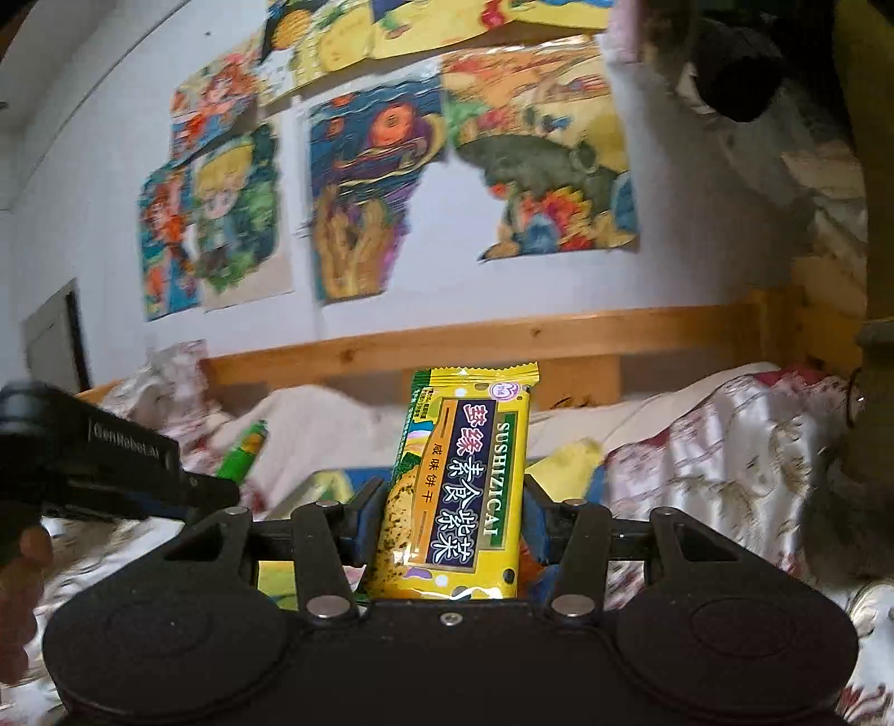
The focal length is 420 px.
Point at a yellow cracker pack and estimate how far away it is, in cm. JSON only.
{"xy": [451, 522], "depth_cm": 12.3}
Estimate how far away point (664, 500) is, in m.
0.32
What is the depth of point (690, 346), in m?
0.49
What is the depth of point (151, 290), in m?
0.82
